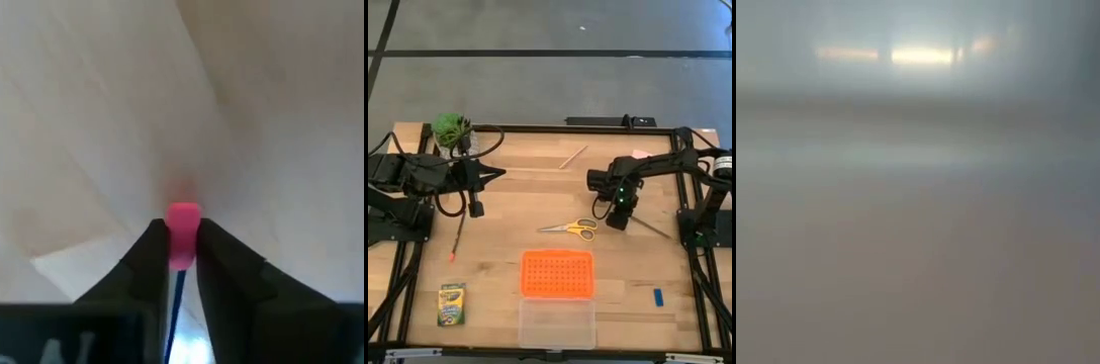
Question: depth from camera for the pink-tipped pencil at (181,232)
Say it as you would aloud.
Answer: Ten centimetres

Question: Distance of the surface at (253,213) from the lens? Say it as you would aloud.
Answer: Eleven centimetres

Question: The surface at (224,264) is how far from the surface at (113,194)? Say it as you would aloud.
Answer: Five centimetres

Question: From the pink-tipped pencil at (181,232), how far is the surface at (264,137)? Say it as you would aloud.
Answer: Four centimetres

Question: Compute the depth of the surface at (222,70) in camera coordinates. Say it as you would aloud.
Answer: Eight centimetres

Question: Distance of the surface at (264,137) from the lens? Say it as you would aloud.
Answer: Ten centimetres

Question: Q: distance between the surface at (253,213) and the surface at (215,349)? Say it as you would aloud.
Answer: Five centimetres

Question: am i right that the surface at (227,153) is further from camera than the surface at (224,264)
(Y/N)
Answer: Y

